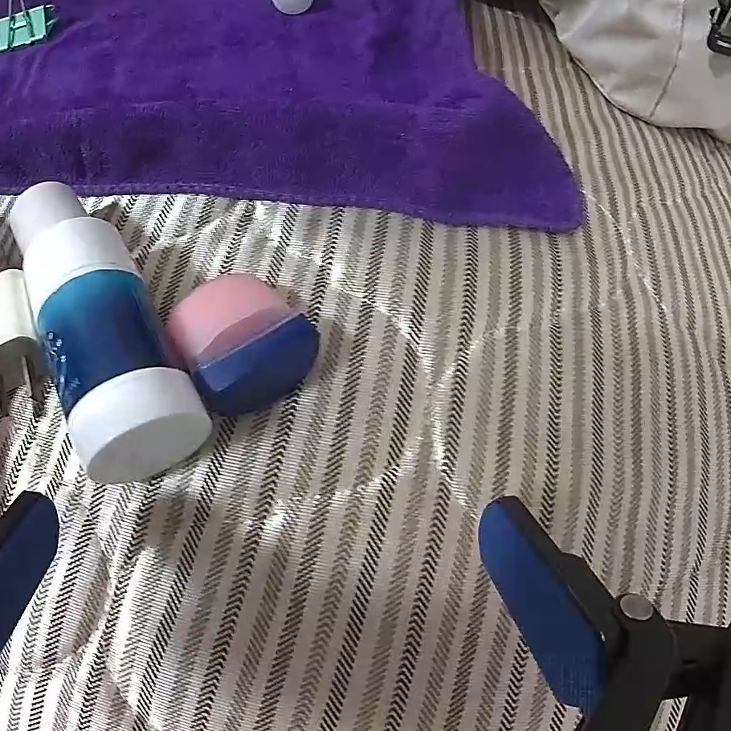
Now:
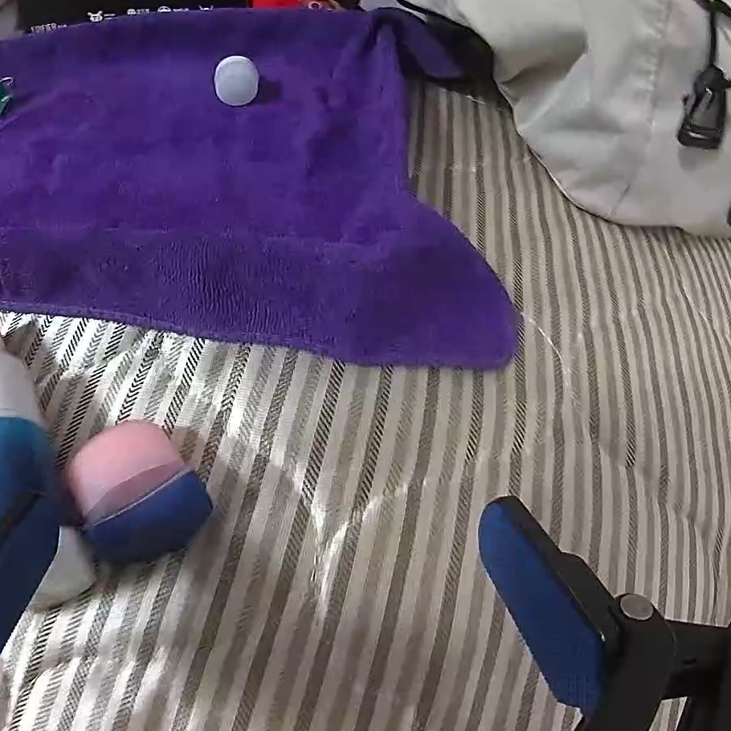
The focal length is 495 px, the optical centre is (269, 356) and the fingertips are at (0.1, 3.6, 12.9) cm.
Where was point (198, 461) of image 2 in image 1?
[305, 305]
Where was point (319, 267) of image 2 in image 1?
[411, 126]
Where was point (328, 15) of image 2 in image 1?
out of view
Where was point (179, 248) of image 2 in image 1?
[270, 114]
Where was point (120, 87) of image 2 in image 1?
[169, 5]
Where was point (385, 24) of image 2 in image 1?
out of view
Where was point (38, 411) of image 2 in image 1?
[136, 268]
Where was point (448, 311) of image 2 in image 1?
[525, 176]
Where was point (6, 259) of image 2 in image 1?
[90, 139]
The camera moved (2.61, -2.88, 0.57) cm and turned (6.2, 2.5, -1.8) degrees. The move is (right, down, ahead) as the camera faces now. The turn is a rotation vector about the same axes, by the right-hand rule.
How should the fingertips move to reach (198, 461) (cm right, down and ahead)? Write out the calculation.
Match in image 1: (305, 305)
Lens distortion: small
Without the rotation = (305, 305) rotated by (-6.2, -2.5, 1.8) degrees = (284, 360)
Shift in y = 360 − 461 = -101 px
Pixels from centre = 360 − 356 = 4 px
Depth = (focal length × move down − pixels from centre × move ahead) / shift = (495 × (-2.88) − 4 × 0.57) / (-101) = (-1425.6 − 2.28) / (-101) = -1427.88 / (-101) = 14.1 cm
Right of the camera = (x − centre x) × depth / focal length = (198 − 269) × 14.1 / 495 = -2.0 cm
Down from the camera = (y − centre y) × depth / focal length = (461 − 356) × 14.1 / 495 = 3.0 cm
From the fingertips = (right, down, depth) − fingertips = (-2.0, 3.0, 14.1) − (0.1, 3.6, 12.9) = (-2.1, -0.6, 1.2) cm
If I closed now, would that point be between the fingertips? maybe
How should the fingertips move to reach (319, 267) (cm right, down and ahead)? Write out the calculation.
Match in image 1: (411, 126)
Lens distortion: too large to triangulate
Depth ≈ 14.0 cm
Right of the camera = (x − centre x) × depth / focal length = (319 − 269) × 14.0 / 495 = 1.4 cm
Down from the camera = (y − centre y) × depth / focal length = (267 − 356) × 14.0 / 495 = -2.5 cm
From the fingertips = (right, down, depth) − fingertips = (1.4, -2.5, 14.0) − (0.1, 3.6, 12.9) = (1.3, -6.1, 1.1) cm
If I closed now, would that point be between the fingertips? no
